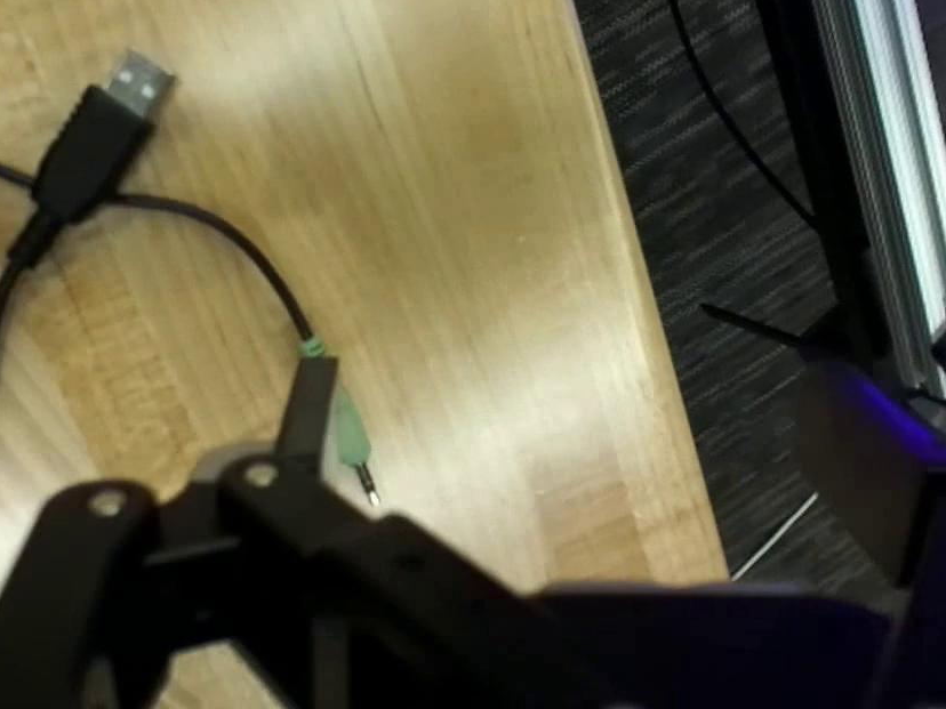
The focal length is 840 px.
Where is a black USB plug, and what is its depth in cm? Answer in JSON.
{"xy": [93, 151], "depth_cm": 18.8}
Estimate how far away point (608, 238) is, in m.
0.23
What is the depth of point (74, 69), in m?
0.20
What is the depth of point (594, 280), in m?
0.23
